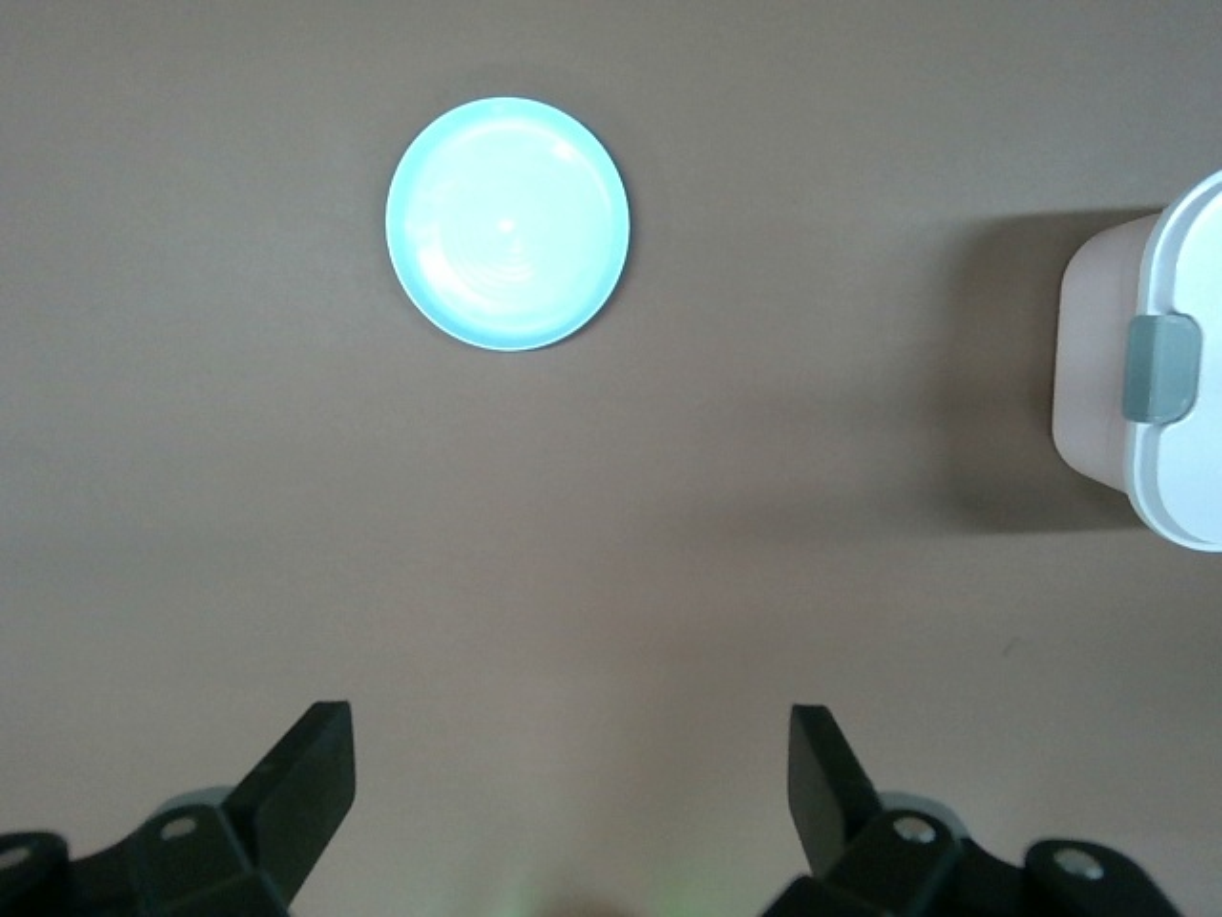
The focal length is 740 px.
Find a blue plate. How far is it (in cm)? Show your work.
Pixel: (506, 201)
Edge pixels: (507, 98), (507, 350)
Span in pixels = 350 − 98 = 252 px
Actual span ≈ 18.6 cm
Depth = focal length × actual span / span in pixels = 740 × 18.6 / 252 = 54.6 cm
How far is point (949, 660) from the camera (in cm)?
64.2
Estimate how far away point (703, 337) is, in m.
0.592
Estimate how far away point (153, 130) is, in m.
0.567
